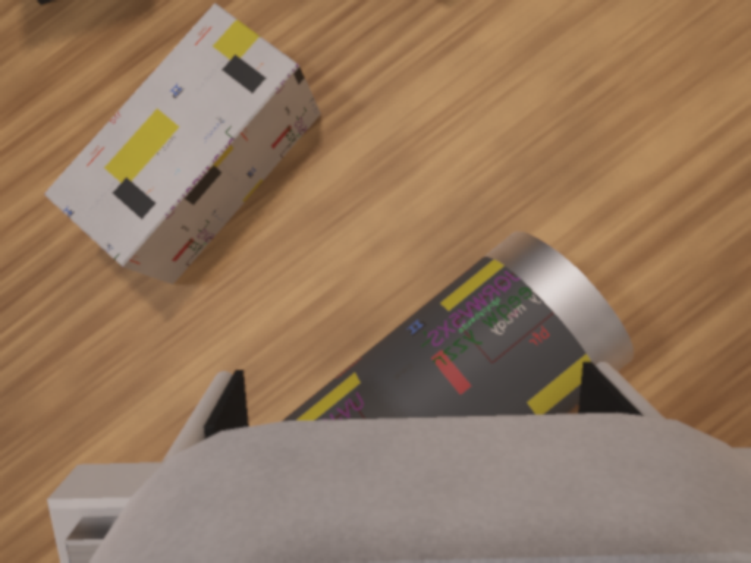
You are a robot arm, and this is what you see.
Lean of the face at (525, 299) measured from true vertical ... 74 deg
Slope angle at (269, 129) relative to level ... 90 deg
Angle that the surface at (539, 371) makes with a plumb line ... 68 deg
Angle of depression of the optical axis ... 78 deg
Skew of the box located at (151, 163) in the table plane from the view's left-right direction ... 50 deg
